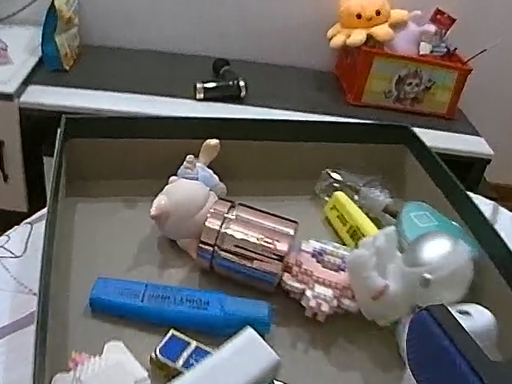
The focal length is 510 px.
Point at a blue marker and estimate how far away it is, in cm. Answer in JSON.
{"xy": [180, 305], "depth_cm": 27.2}
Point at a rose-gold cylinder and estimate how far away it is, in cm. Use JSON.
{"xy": [250, 247], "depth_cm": 28.4}
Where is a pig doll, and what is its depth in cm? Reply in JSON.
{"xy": [188, 198], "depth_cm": 31.2}
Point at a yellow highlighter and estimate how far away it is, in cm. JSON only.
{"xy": [350, 214], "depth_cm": 34.4}
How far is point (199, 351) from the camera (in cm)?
24.6
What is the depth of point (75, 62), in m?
1.295
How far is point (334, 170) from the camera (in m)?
0.398
